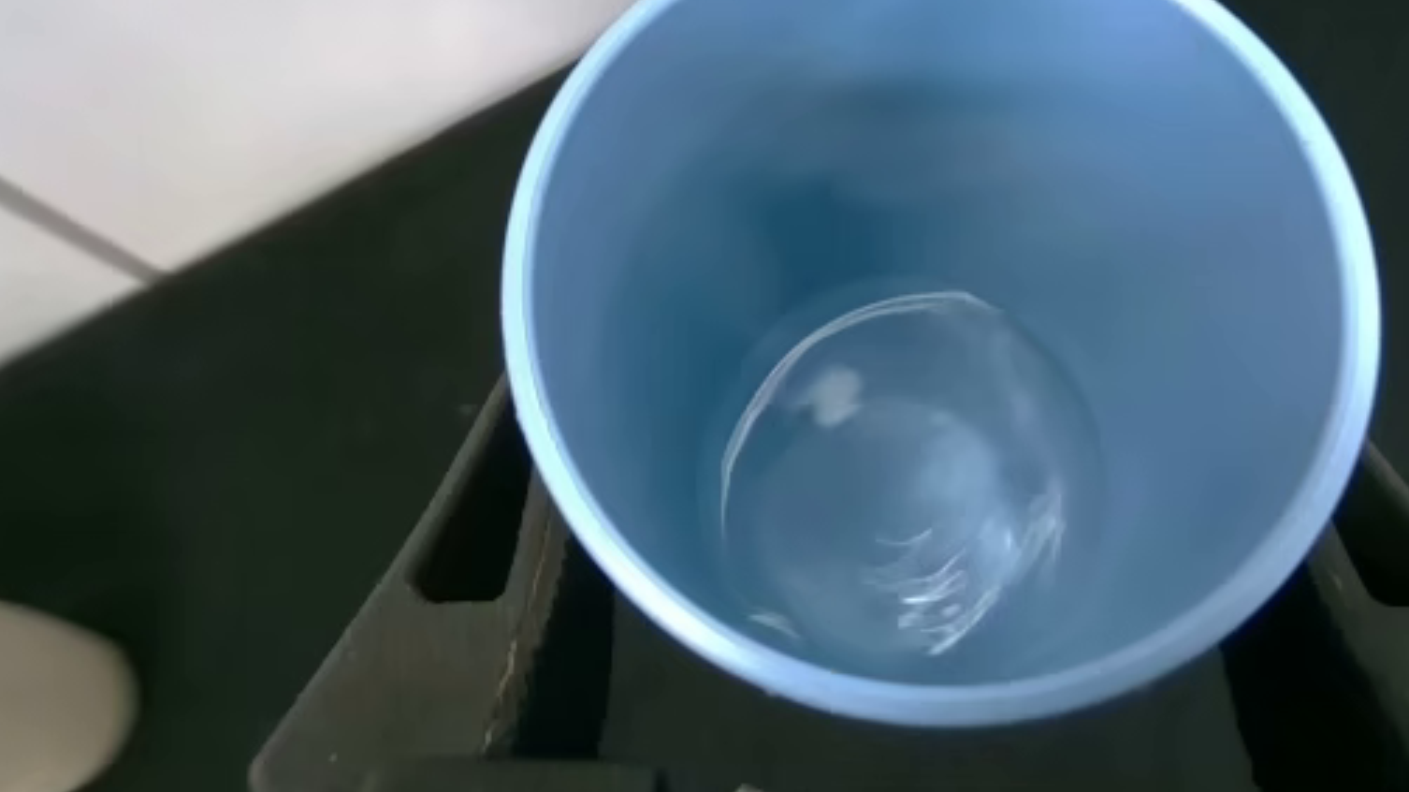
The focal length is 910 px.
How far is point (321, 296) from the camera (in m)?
0.340
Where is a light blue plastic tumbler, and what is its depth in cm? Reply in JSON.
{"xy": [938, 296], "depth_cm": 13.4}
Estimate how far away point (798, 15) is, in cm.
9.5
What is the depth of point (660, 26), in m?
0.087
